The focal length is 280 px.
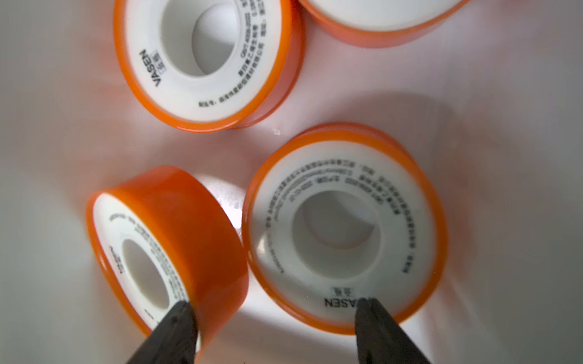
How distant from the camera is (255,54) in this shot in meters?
0.092

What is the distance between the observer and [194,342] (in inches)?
3.60

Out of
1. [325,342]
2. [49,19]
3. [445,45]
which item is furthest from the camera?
[325,342]

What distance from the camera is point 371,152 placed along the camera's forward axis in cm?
9.4

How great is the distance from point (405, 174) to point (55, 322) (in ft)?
0.447

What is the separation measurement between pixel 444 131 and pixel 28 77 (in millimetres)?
146

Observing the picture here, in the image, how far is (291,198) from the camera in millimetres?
102

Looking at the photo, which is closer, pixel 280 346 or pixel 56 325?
pixel 56 325

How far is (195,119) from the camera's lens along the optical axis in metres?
0.100

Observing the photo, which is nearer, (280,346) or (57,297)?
(57,297)

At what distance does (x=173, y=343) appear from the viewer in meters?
0.080

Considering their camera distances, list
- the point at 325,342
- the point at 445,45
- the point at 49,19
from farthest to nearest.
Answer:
the point at 325,342 → the point at 445,45 → the point at 49,19

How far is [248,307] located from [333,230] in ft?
0.196

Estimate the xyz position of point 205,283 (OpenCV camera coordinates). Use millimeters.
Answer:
(-27, 29, 90)

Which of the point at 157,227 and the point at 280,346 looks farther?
the point at 280,346

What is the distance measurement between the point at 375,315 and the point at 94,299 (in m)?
0.112

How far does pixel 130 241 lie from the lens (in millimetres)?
104

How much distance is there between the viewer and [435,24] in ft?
0.280

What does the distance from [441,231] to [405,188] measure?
17 millimetres

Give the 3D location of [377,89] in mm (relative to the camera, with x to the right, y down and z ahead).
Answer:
(34, -35, 113)

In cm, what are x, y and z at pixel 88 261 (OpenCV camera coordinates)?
(-8.4, 3.0, 11.5)

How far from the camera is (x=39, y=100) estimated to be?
8.6cm

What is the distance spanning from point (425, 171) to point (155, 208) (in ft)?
0.332
